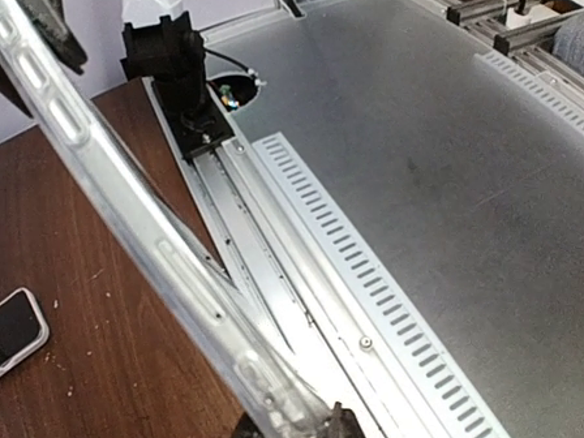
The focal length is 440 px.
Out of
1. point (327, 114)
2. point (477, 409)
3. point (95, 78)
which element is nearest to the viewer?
point (477, 409)

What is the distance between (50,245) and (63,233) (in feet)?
0.070

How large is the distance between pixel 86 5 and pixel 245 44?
0.270 meters

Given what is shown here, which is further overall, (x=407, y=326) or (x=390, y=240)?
(x=390, y=240)

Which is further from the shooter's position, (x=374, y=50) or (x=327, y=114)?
(x=374, y=50)

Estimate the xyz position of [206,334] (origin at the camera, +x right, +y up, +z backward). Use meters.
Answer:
(-0.016, -0.021, -0.078)

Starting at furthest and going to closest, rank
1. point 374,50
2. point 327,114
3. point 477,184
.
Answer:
point 374,50, point 327,114, point 477,184

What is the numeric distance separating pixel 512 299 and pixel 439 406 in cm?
12.0

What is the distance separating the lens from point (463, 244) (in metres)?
0.399

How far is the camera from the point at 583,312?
1.098 feet

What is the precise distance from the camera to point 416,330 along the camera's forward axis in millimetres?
354

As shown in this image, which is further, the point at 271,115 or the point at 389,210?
the point at 271,115

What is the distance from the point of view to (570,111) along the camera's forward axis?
0.498 m

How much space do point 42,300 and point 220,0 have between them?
0.567 m

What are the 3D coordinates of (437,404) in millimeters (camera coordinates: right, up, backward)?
(114, -147, -312)

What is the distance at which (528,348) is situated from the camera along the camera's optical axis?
0.326 m

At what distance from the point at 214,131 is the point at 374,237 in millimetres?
247

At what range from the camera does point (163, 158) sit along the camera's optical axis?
530 mm

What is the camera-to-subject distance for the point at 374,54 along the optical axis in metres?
0.616

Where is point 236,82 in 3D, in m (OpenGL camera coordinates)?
(-0.079, 0.194, -0.603)

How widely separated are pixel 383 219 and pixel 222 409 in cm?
23.5

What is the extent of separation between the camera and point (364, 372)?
338 millimetres

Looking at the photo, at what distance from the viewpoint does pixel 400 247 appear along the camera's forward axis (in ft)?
1.335
